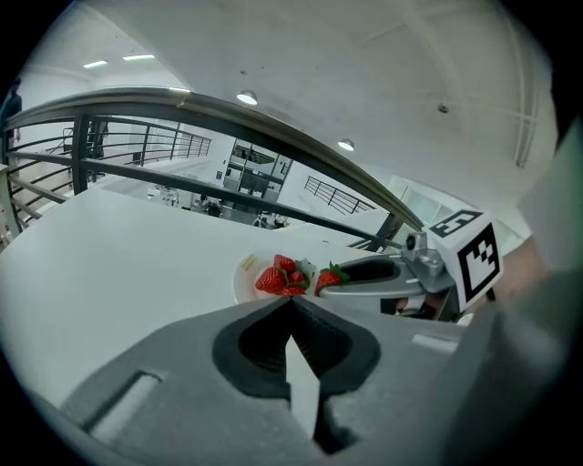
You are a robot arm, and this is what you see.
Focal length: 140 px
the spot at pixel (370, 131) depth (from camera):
368 centimetres
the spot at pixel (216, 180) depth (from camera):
718 centimetres
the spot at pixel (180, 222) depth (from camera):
23 centimetres
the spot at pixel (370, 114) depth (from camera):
302 centimetres
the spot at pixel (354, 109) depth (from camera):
318 centimetres
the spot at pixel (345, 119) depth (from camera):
380 centimetres
